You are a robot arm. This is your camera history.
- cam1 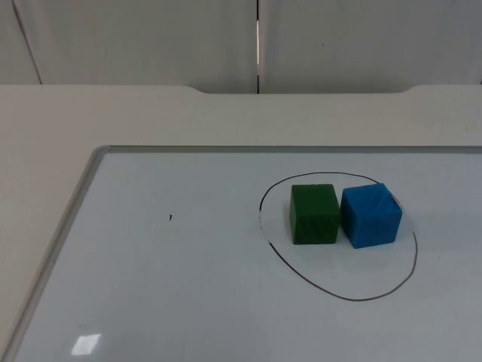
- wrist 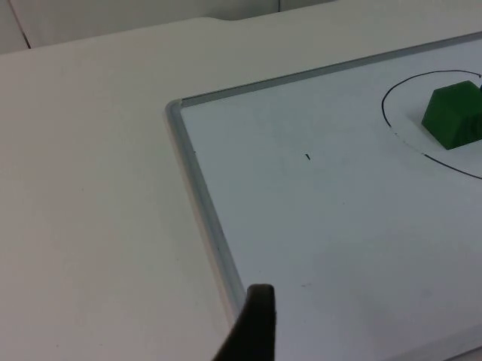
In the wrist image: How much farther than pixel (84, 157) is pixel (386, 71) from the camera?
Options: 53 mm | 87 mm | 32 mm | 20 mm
87 mm

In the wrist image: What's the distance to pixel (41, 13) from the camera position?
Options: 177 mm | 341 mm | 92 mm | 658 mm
658 mm

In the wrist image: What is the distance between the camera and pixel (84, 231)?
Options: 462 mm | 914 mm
462 mm

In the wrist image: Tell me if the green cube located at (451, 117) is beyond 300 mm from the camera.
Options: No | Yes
Yes

